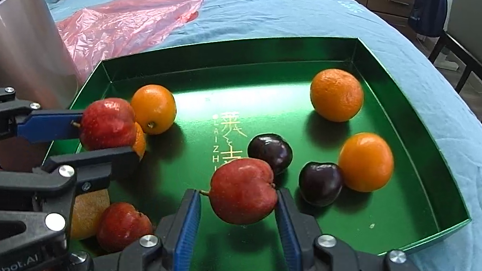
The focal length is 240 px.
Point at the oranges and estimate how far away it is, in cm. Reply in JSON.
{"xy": [337, 95], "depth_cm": 17.2}
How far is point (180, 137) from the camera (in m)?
0.193
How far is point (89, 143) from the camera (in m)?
0.113
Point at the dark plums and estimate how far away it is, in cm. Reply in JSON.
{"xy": [270, 151], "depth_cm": 14.9}
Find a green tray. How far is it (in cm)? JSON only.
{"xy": [403, 130], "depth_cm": 17.0}
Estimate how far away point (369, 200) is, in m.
0.143
